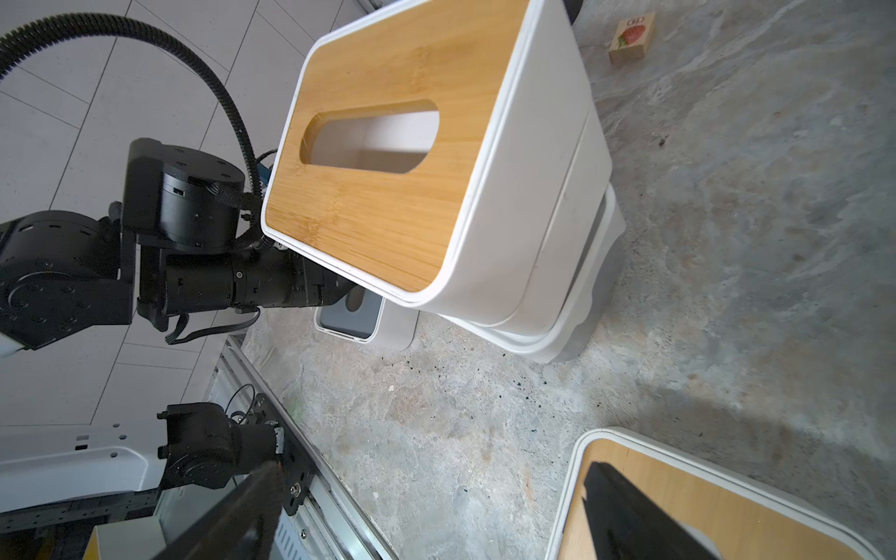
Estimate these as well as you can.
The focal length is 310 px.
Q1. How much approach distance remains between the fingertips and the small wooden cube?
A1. Along the tool axis, the small wooden cube sits beyond the tool tip by 30.1 cm.

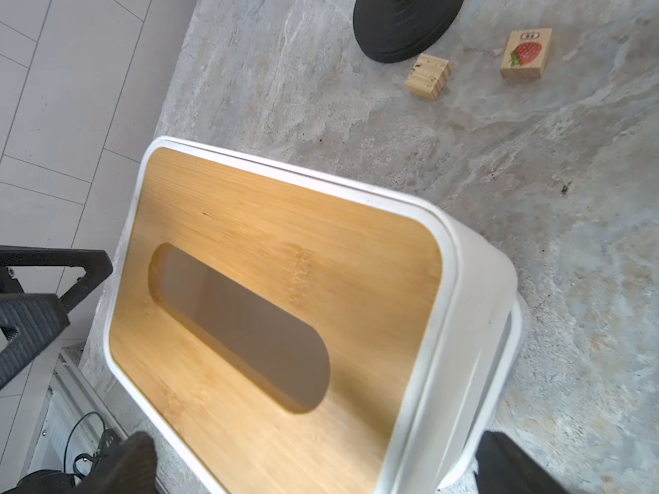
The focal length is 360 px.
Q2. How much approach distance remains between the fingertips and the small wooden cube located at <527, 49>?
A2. Along the tool axis, the small wooden cube located at <527, 49> sits beyond the tool tip by 25.9 cm.

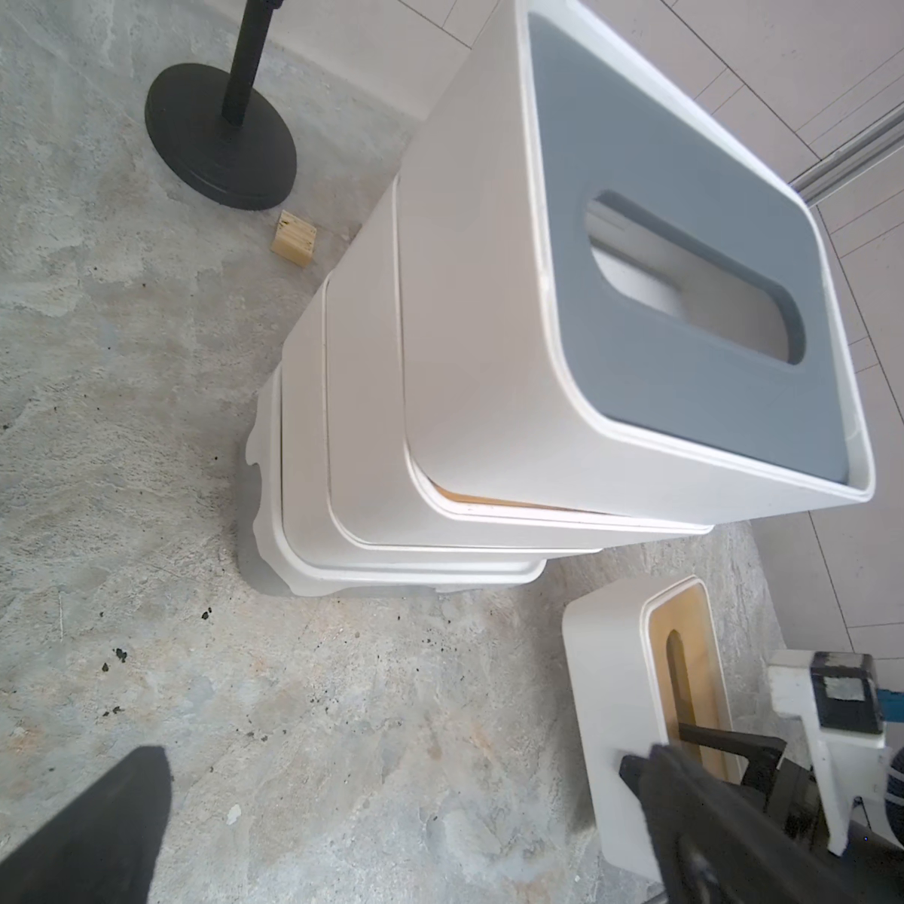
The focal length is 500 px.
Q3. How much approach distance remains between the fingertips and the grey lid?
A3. Along the tool axis, the grey lid sits beyond the tool tip by 7.4 cm.

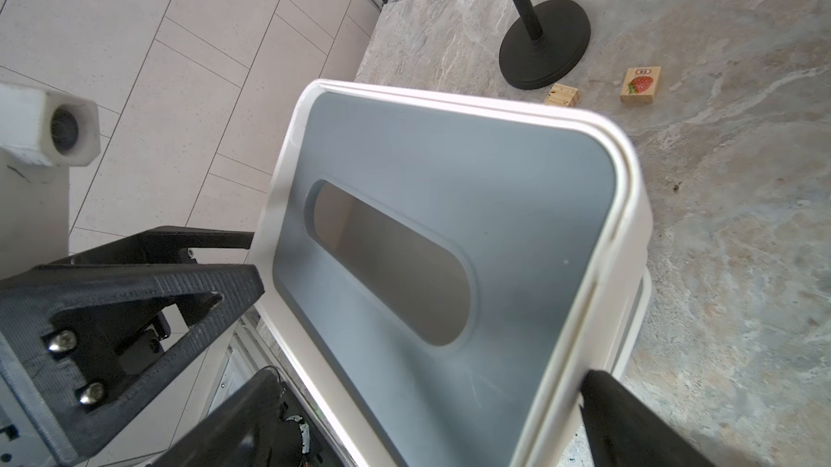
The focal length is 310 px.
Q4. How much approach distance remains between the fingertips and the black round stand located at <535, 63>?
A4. Along the tool axis, the black round stand located at <535, 63> sits beyond the tool tip by 37.6 cm.

